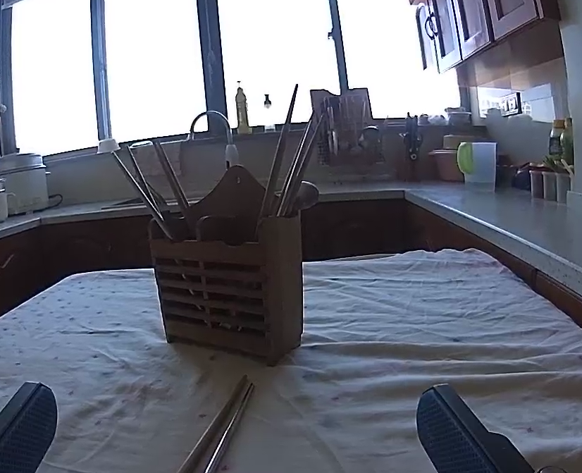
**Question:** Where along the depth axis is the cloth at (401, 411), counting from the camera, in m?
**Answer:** 0.30 m

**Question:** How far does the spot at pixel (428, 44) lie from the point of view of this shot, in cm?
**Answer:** 177 cm

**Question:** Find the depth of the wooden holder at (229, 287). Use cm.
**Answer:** 40 cm

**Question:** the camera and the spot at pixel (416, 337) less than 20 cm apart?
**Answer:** no

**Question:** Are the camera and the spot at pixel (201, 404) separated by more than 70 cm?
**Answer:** no

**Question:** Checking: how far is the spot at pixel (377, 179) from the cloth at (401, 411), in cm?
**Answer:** 161 cm

